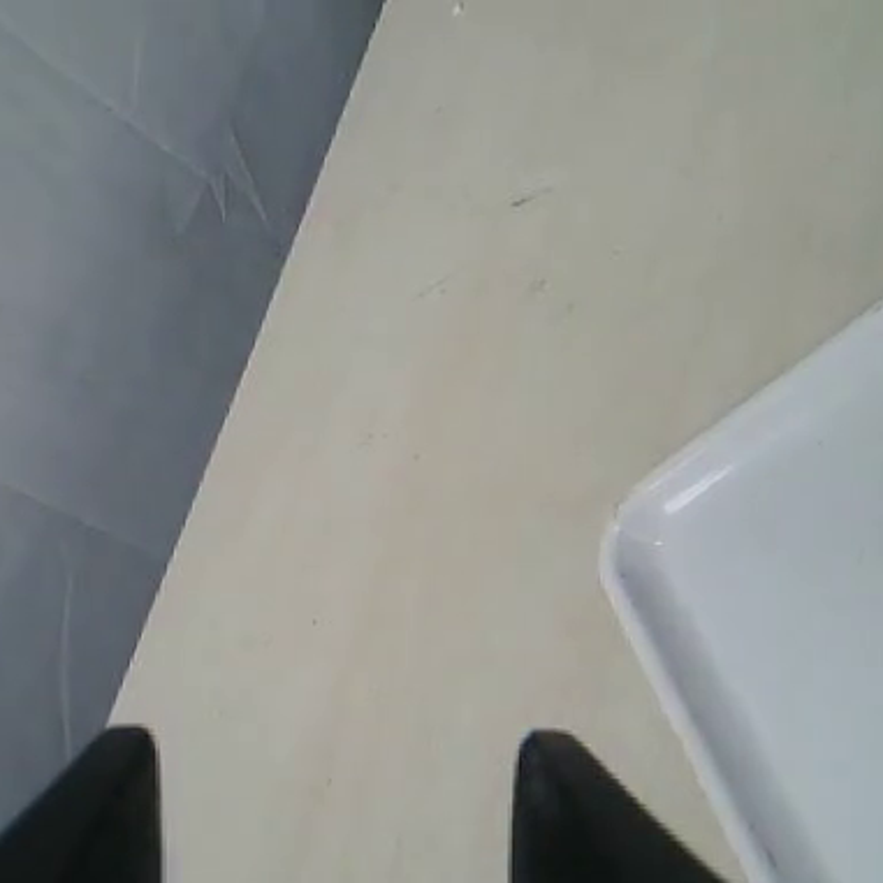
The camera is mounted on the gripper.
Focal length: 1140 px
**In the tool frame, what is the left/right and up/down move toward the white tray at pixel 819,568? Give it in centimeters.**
Shift 15.0 centimetres right and 7.1 centimetres down.

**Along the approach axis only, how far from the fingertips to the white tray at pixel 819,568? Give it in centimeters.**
Still 22.5 centimetres.

